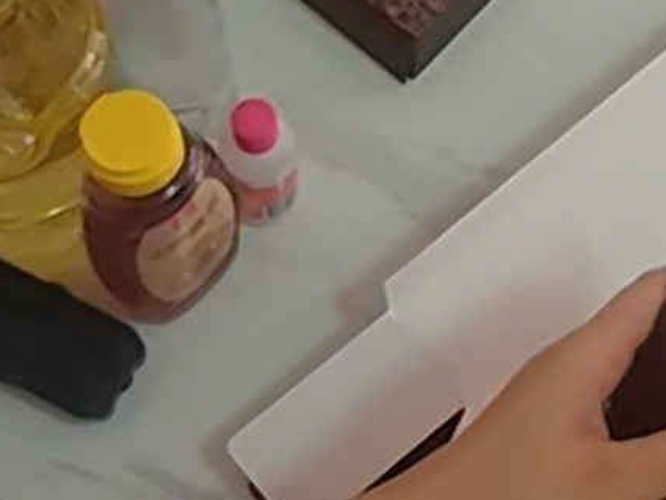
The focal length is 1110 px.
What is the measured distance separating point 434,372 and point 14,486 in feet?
0.710

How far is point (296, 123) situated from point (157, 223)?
0.509ft

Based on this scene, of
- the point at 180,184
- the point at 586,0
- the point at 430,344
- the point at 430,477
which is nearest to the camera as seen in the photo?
the point at 430,477

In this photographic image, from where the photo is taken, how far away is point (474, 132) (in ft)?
2.058

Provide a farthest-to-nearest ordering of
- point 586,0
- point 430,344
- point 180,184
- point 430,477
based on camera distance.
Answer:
point 586,0
point 430,344
point 180,184
point 430,477

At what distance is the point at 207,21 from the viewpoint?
1.859ft

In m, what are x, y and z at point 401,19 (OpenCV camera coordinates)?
(0.037, -0.123, 0.595)

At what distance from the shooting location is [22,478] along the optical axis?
1.812 ft

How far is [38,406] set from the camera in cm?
56.1

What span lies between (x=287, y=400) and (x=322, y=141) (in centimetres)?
16.1

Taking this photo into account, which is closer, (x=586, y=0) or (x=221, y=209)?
(x=221, y=209)

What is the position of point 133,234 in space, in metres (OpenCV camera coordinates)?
(-0.087, -0.007, 0.484)

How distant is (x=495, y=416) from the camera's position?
15.62 inches

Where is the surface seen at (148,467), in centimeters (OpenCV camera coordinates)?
(-9.2, 10.9, 55.1)

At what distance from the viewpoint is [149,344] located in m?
0.571

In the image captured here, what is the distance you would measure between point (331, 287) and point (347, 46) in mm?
148

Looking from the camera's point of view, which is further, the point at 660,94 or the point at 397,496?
the point at 660,94

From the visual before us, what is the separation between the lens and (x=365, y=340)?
531mm

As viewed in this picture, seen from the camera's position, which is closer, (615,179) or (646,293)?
(646,293)

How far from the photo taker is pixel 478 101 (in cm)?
63.3

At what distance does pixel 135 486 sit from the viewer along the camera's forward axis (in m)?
0.548

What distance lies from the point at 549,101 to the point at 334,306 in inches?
6.91

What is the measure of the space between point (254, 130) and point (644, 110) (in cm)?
19.8
